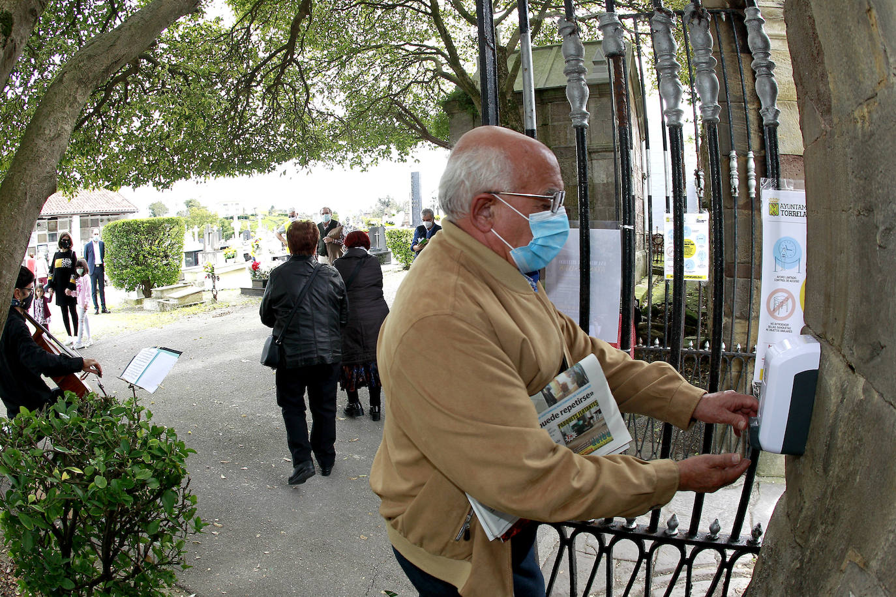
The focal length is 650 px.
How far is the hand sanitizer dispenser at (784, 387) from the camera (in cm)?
172.1
